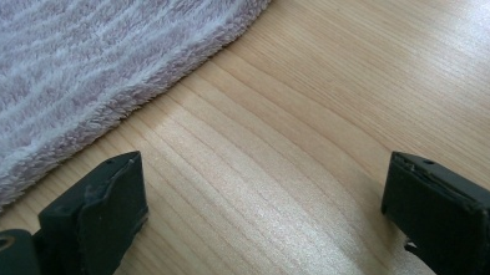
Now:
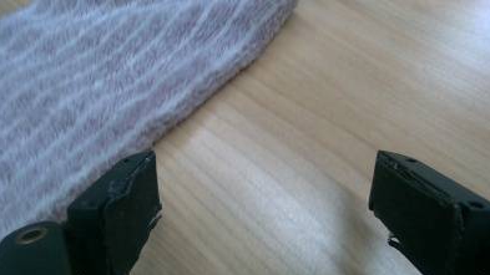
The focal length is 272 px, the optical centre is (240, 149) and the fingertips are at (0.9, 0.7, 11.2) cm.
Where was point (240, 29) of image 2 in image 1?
[224, 1]
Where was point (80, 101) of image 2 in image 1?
[37, 69]
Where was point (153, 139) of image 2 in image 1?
[121, 115]
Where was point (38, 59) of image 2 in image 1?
out of view
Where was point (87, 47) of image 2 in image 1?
[52, 14]
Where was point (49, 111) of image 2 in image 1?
out of view
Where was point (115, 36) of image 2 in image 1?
[84, 3]
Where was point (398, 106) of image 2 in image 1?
[391, 89]
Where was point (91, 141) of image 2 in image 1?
[46, 113]
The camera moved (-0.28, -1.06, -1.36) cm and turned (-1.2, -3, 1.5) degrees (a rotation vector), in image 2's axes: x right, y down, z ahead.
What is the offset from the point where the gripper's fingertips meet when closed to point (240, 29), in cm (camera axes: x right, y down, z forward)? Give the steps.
In image 1: (224, 1)
Lens distortion: small
With the camera's turn undone = (224, 1) rotated by (1.2, 3, -1.5) degrees = (234, -6)
Parallax in y = -6 - 29 = -35 px
Pixels from centre = -6 - 149 = -155 px
Depth = (focal length * move down - pixels from centre * move ahead) / parallax = (272 * (-1.06) - (-155) * (-1.36)) / (-35) = (-288.32 - 210.8) / (-35) = -499.12 / (-35) = 14.3 cm
Right of the camera = (x - centre x) * depth / focal length = (240 - 240) * 14.3 / 272 = 0.0 cm
Down from the camera = (y - centre y) * depth / focal length = (29 - 149) * 14.3 / 272 = -6.3 cm
Offset = (right, down, depth) - fingertips = (0.0, -6.3, 14.3) - (0.9, 0.7, 11.2) = (-0.9, -7.0, 3.1) cm
Between the fingers? no
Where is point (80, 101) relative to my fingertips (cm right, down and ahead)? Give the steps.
In image 1: (37, 69)
Lens distortion: small
With the camera's turn undone = (37, 69) rotated by (1.2, 3, -1.5) degrees = (55, 71)
Parallax in y = 71 - 101 = -30 px
Pixels from centre = 71 - 149 = -78 px
Depth = (focal length * move down - pixels from centre * move ahead) / parallax = (272 * (-1.06) - (-78) * (-1.36)) / (-30) = (-288.32 - 106.08) / (-30) = -394.4 / (-30) = 13.1 cm
Right of the camera = (x - centre x) * depth / focal length = (80 - 240) * 13.1 / 272 = -7.7 cm
Down from the camera = (y - centre y) * depth / focal length = (101 - 149) * 13.1 / 272 = -2.3 cm
Offset = (right, down, depth) - fingertips = (-7.7, -2.3, 13.1) - (0.9, 0.7, 11.2) = (-8.6, -3.0, 1.9) cm
Between the fingers? no
